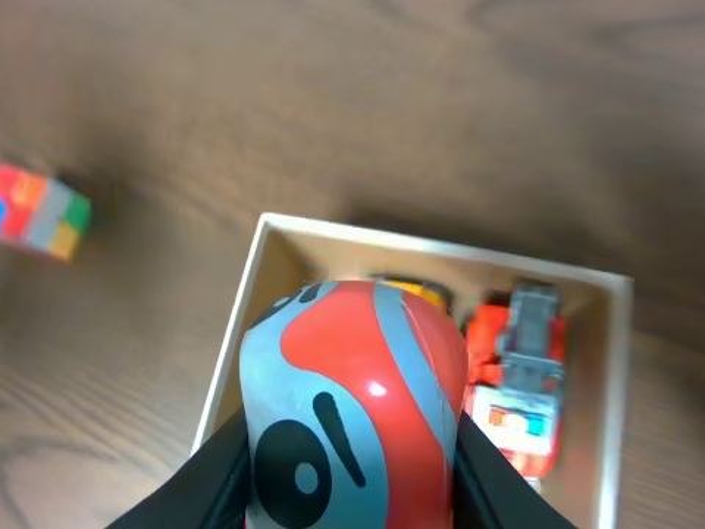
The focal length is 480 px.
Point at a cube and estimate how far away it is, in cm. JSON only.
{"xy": [31, 212], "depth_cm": 34.0}
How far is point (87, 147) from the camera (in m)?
0.412
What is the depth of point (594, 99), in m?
0.361
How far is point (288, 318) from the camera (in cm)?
8.3
